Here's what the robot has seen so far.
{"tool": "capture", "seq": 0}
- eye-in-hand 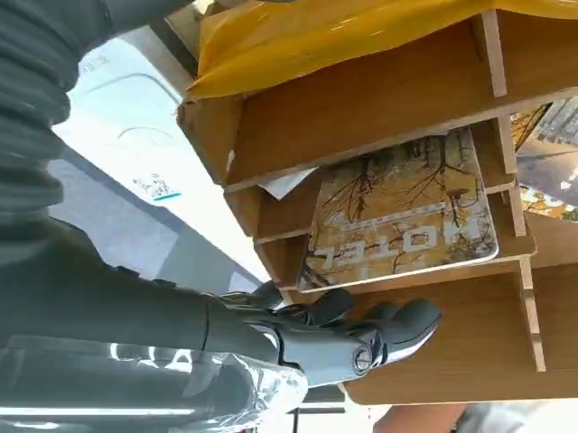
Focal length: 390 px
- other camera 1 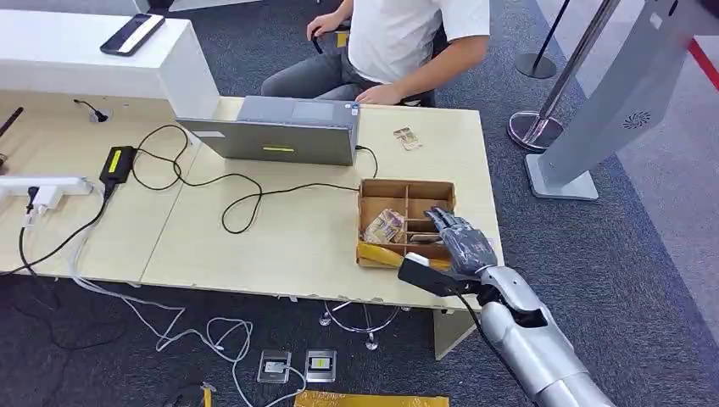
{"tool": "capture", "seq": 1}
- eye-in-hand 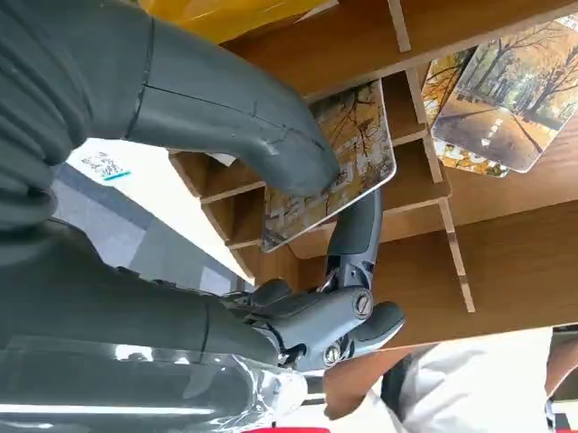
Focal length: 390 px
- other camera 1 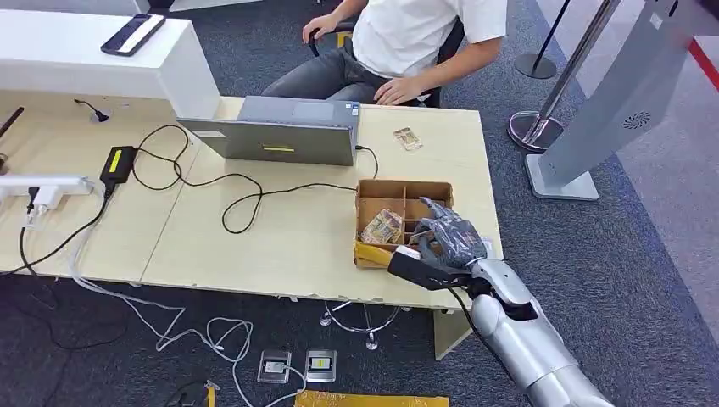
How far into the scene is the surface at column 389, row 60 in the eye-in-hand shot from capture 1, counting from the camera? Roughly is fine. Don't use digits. one hundred thirty millimetres
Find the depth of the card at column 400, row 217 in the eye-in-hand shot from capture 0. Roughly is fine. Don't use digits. one hundred thirteen millimetres
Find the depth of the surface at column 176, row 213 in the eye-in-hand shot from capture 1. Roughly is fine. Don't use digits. three hundred sixty-one millimetres
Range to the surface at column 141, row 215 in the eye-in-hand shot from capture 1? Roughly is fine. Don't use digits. one thousand eight hundred sixty-five millimetres
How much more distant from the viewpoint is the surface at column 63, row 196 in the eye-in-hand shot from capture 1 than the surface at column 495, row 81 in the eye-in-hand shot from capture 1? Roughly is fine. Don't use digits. one thousand five hundred forty-six millimetres
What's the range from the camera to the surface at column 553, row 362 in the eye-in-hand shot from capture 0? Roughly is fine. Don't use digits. one hundred seventy millimetres
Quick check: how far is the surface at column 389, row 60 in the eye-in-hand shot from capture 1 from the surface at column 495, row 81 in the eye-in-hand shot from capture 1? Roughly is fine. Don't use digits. seventy millimetres
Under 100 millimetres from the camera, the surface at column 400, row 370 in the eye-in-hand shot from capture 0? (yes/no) no
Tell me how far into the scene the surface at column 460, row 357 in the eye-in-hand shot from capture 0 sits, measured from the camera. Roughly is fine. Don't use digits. one hundred ninety-one millimetres
